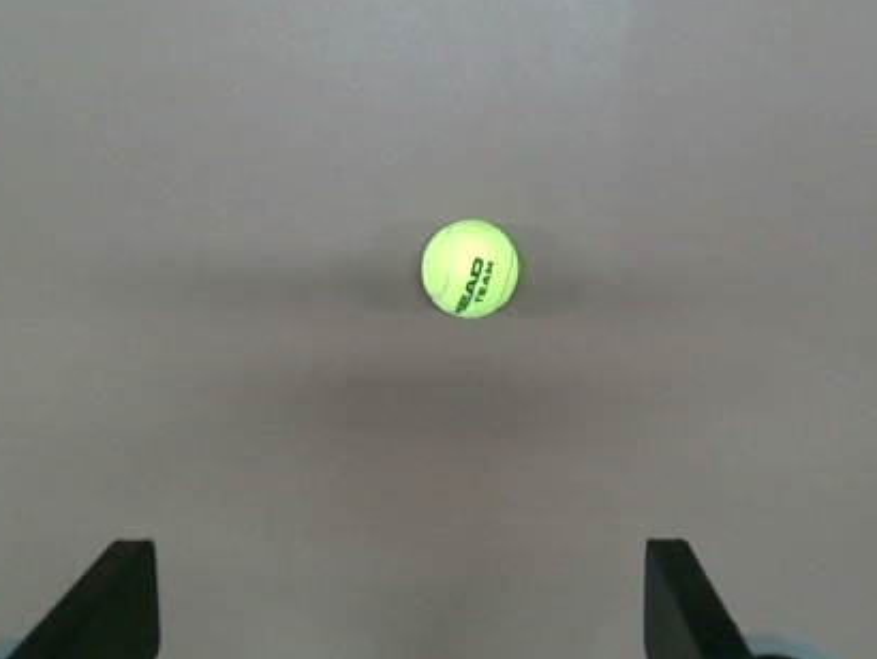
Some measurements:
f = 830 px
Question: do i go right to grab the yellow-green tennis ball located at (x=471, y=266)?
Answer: yes

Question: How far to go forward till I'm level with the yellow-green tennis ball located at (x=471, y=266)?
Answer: 421 millimetres

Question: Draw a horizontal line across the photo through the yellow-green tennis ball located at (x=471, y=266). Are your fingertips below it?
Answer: yes

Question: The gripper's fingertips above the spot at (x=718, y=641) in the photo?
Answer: yes

